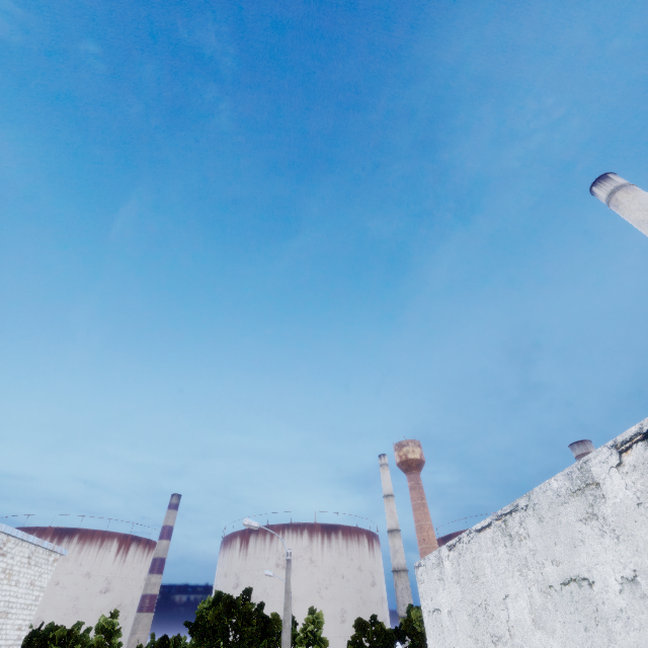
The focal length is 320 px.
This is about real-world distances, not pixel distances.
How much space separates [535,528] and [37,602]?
33739 mm

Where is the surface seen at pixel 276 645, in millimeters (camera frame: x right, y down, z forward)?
(-5726, 39098, 39406)

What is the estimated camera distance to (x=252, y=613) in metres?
37.0

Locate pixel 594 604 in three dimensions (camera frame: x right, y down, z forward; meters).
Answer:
(4.66, 4.83, 5.57)

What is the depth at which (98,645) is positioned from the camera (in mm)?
35312

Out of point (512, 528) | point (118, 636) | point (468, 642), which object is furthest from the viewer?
point (118, 636)

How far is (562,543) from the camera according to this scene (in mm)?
6285

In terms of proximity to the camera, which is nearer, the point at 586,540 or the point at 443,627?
the point at 586,540

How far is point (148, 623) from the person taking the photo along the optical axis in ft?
258

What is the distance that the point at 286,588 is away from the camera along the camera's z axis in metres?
14.9

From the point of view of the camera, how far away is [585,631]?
18.8 ft

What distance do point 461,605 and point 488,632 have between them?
1536 mm

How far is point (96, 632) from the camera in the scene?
36875 millimetres

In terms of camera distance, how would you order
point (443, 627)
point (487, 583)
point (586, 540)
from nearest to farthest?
point (586, 540), point (487, 583), point (443, 627)

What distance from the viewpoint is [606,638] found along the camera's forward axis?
17.5ft

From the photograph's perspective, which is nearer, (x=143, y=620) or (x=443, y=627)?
(x=443, y=627)

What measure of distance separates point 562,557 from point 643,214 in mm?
28138

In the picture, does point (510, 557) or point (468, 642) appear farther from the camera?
point (468, 642)

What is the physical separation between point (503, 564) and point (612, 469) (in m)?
4.46

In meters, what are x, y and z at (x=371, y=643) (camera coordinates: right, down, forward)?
(5.45, 36.97, 37.50)

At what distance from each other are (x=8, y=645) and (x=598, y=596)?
33585 mm

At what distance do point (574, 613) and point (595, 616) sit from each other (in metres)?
0.53

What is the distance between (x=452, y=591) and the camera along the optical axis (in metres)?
10.6
